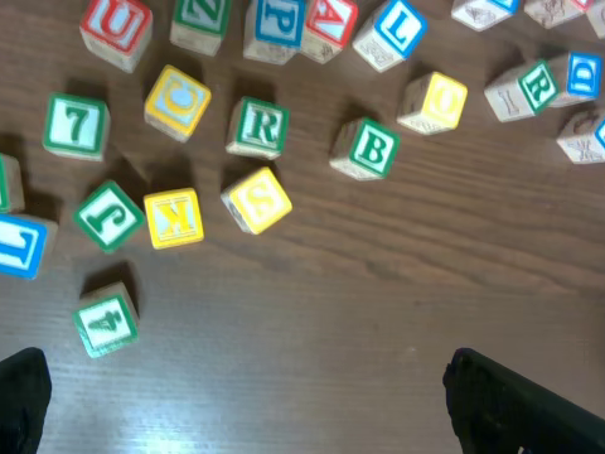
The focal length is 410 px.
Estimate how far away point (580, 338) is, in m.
0.358
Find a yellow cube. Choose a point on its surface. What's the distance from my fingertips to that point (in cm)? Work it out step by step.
Where the fingertips would meet: at (239, 372), depth ≈ 9.5 cm
Yellow cube: at (172, 207), depth ≈ 23.7 cm
Forward = object depth - fingertip depth = 23.7 - 9.5 = 14.2 cm
Right of the fingertips ≈ -4.0 cm
Down from the fingertips ≈ -4.5 cm
Straight-line distance = sqrt(forward^2 + right^2 + down^2) = sqrt(14.2^2 + (-4.0)^2 + (-4.5)^2) = 15.4 cm
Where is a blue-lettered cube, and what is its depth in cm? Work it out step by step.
Pixel: (18, 238)
Edge pixels: (9, 274), (23, 215)
Size in pixels = sqrt((23 - 9)^2 + (274 - 215)^2) = 61 px
Physical size ≈ 3.3 cm
Depth = focal length * physical size / size in pixels = 410 * 3.3 / 61 = 22.2 cm
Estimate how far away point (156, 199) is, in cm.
23.5
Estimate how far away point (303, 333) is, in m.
0.295
